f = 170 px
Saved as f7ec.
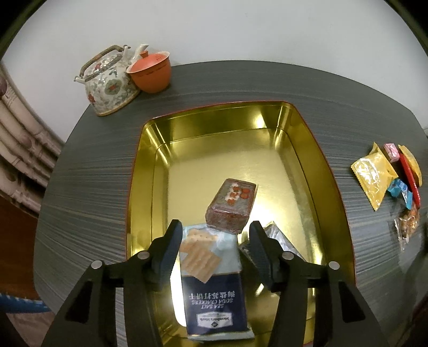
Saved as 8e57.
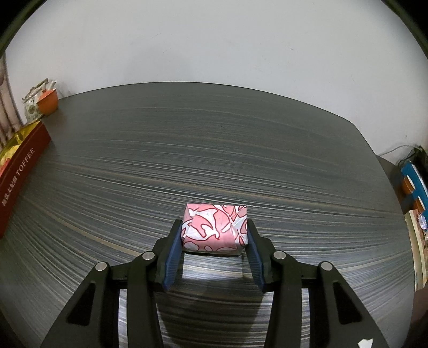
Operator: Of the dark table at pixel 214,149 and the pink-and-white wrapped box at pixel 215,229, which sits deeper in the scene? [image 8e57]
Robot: The dark table
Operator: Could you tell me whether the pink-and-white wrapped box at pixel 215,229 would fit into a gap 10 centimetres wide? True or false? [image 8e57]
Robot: True
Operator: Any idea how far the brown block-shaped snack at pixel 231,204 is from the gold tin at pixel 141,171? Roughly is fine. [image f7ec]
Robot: ~9 centimetres
